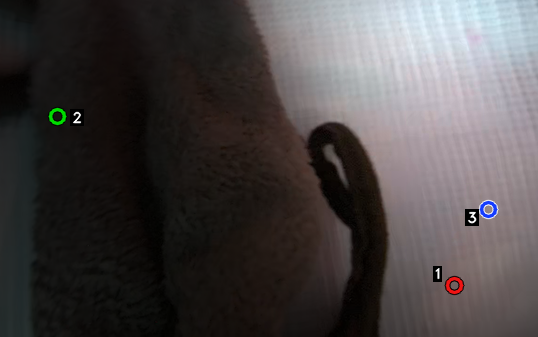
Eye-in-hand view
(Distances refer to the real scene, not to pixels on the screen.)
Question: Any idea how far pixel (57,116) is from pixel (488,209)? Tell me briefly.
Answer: The straight-line distance between pixel (57,116) and pixel (488,209) is 14.5 centimetres.

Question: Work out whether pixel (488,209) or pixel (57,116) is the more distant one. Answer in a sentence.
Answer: In this photo, of pixel (488,209) and pixel (57,116), the more distant one is pixel (488,209).

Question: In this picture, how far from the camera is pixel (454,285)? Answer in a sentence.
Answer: The distance between the camera and pixel (454,285) comes out to 12.2 centimetres.

